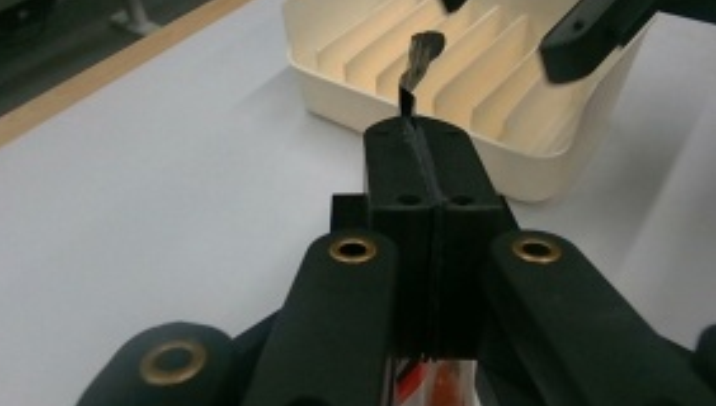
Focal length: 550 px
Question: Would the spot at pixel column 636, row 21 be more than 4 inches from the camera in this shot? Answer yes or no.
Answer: Yes.

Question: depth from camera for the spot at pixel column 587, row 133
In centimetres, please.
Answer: Roughly 34.3 centimetres from the viewpoint.

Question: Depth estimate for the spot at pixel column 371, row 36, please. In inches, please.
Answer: I'd estimate 16.8 inches.

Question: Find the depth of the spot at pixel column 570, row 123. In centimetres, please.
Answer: Somewhere near 39.9 centimetres.

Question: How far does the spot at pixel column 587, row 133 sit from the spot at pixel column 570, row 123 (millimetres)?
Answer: I'd say 59 millimetres.

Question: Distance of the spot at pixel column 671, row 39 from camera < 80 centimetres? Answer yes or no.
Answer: Yes.

